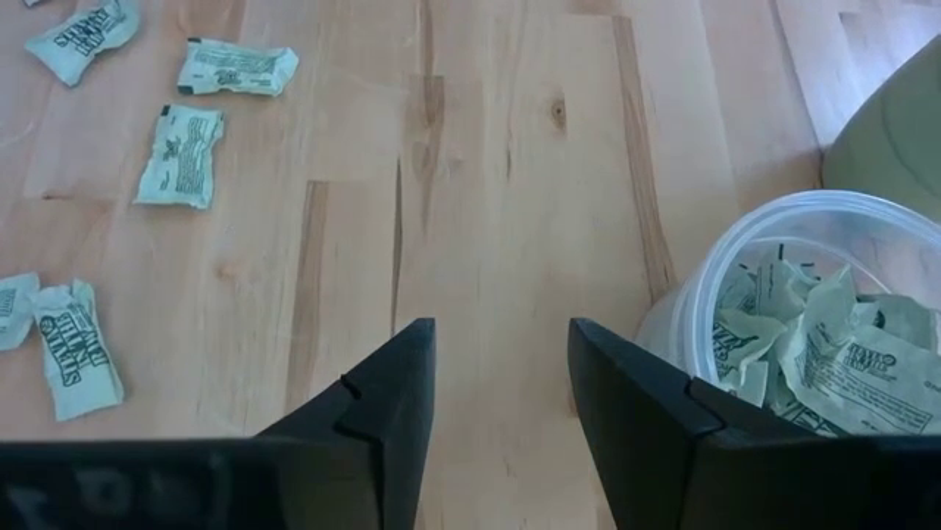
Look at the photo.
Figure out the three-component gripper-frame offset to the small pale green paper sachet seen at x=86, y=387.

left by 16.7 cm, down by 6.0 cm, forward by 6.8 cm

